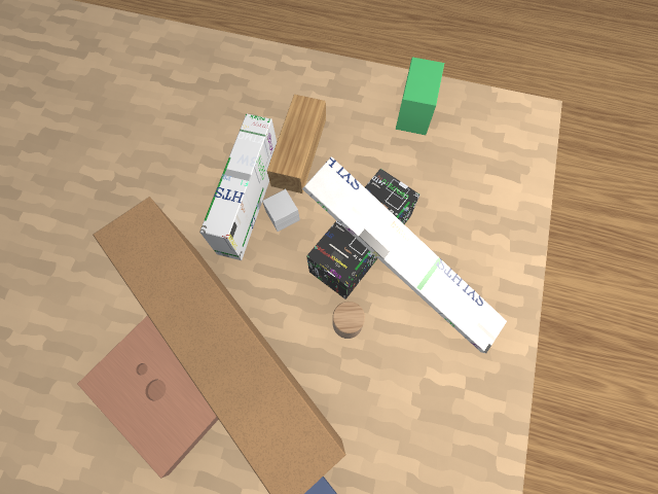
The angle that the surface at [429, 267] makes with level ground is 21 degrees.
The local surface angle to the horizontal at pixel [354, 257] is 0 degrees.
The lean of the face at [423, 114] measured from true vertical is 0 degrees.
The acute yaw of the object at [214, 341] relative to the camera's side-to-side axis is 50 degrees.
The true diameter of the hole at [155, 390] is 1.9 centimetres.
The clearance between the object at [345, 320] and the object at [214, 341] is 6.0 centimetres.
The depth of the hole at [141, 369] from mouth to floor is 0.5 centimetres.
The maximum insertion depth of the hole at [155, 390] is 0.6 centimetres.
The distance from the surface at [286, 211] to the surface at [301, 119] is 11.2 centimetres.
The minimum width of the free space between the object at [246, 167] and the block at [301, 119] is 0.4 centimetres.
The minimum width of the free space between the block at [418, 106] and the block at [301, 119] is 8.6 centimetres.
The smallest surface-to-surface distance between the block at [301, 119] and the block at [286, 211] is 1.2 centimetres.
